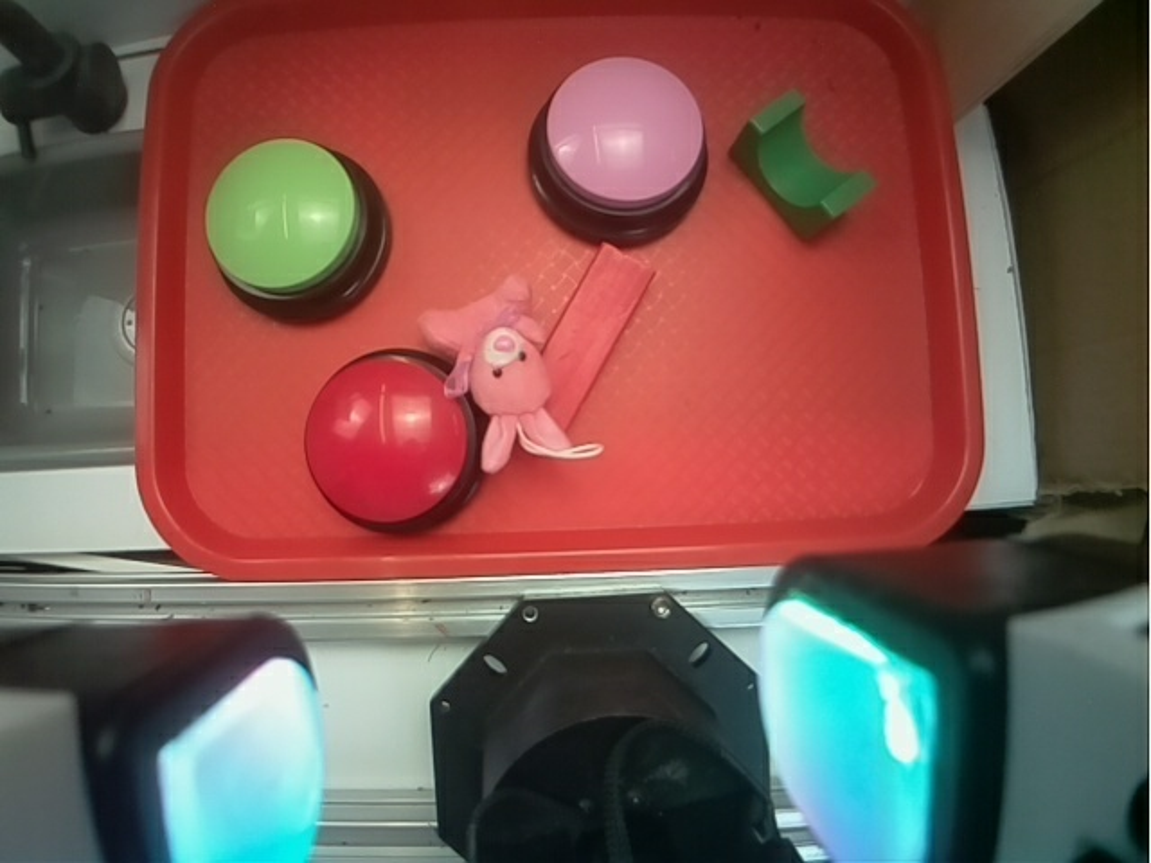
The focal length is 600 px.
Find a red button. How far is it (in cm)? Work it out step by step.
Pixel: (389, 435)
Endpoints: (341, 368), (446, 519)
Span in pixels = √((446 - 341)² + (519 - 368)²) = 184 px
Actual span ≈ 8.1 cm
Depth = focal length × actual span / span in pixels = 600 × 8.1 / 184 = 26.4 cm
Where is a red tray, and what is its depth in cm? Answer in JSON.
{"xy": [794, 450], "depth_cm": 28.8}
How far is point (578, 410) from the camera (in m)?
0.273
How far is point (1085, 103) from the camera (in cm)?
26.7
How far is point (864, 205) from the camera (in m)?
0.295
